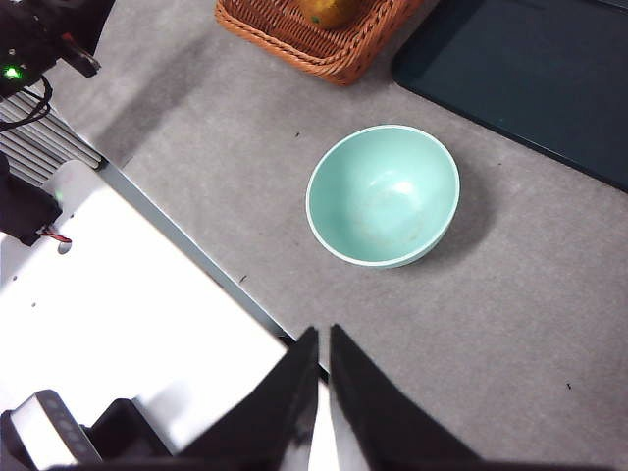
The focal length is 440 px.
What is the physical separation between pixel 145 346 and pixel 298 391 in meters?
0.374

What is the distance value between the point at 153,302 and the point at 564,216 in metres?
0.371

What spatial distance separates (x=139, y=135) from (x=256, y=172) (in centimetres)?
17.0

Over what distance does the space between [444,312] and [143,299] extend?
28.5 cm

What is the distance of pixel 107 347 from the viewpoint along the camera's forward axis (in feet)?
1.404

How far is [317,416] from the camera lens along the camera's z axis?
1.138 ft

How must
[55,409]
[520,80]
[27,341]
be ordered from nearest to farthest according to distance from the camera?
[55,409] < [520,80] < [27,341]

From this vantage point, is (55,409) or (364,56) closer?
(55,409)

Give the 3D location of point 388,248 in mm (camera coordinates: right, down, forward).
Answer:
(56, 12, 373)

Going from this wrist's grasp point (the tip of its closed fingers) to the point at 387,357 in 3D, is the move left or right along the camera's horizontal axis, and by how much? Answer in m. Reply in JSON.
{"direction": "right", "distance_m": 0.050}

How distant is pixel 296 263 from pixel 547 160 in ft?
0.748

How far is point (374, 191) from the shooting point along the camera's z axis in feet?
1.298

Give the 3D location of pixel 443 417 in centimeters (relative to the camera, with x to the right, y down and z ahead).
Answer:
(8.7, 13.2, 32.0)

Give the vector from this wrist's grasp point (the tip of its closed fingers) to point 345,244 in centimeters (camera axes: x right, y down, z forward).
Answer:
(1.9, -2.1, 24.1)

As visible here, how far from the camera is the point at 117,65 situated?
1.906 ft

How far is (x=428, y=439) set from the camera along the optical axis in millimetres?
70

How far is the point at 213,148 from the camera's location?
18.87 inches

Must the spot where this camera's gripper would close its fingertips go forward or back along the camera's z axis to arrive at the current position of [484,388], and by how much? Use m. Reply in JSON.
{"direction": "forward", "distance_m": 0.195}

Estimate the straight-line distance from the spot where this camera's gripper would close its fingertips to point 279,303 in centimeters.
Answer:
27.3

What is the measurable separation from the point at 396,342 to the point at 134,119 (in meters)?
0.406

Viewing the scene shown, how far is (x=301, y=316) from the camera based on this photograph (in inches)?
14.97

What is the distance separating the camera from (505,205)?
0.362 m

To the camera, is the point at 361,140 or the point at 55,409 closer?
the point at 55,409

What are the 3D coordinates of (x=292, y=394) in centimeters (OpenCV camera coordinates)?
(-0.6, 3.1, 8.4)

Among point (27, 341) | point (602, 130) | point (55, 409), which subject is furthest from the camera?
point (27, 341)

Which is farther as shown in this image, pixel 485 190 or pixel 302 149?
pixel 302 149

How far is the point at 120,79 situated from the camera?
569mm
